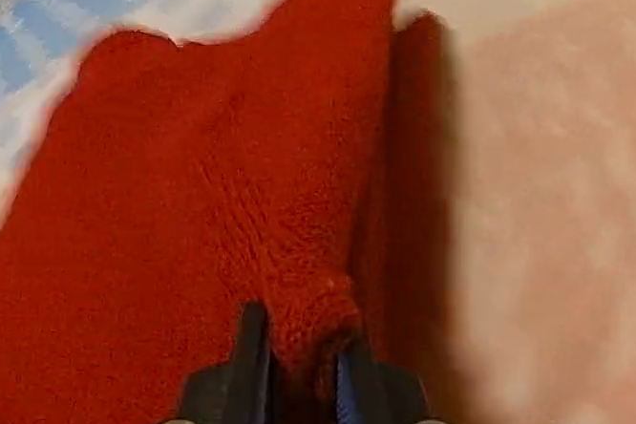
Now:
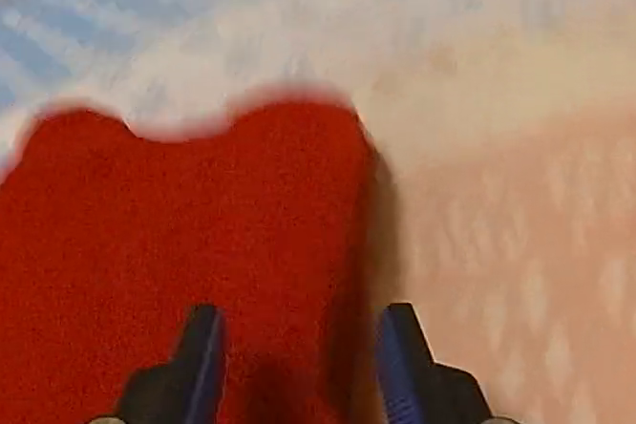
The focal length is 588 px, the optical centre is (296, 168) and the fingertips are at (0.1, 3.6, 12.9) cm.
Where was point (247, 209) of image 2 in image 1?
[293, 96]
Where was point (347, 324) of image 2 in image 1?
[419, 200]
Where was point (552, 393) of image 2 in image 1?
out of view
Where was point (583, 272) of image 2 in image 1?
out of view
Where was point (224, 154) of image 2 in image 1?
[268, 45]
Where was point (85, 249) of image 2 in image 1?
[132, 162]
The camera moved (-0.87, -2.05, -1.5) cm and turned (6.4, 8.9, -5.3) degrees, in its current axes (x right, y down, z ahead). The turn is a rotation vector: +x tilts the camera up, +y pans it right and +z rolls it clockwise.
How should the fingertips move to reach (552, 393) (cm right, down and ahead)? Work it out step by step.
Match in image 1: out of view, so can't triangulate
Depth by eye ~ 15.7 cm
Right of the camera ~ 7.8 cm
Down from the camera ~ 6.8 cm
From the fingertips = (right, down, depth) - fingertips = (7.8, 6.8, 15.7) - (0.1, 3.6, 12.9) = (7.7, 3.2, 2.8) cm
Between the fingers? no
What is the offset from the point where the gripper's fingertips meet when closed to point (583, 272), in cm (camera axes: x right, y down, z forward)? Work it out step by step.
Match in image 1: out of view, so can't triangulate
Depth by eye ~ 18.3 cm
Right of the camera ~ 9.9 cm
Down from the camera ~ 3.6 cm
From the fingertips = (right, down, depth) - fingertips = (9.9, 3.6, 18.3) - (0.1, 3.6, 12.9) = (9.8, 0.0, 5.4) cm
Between the fingers? no
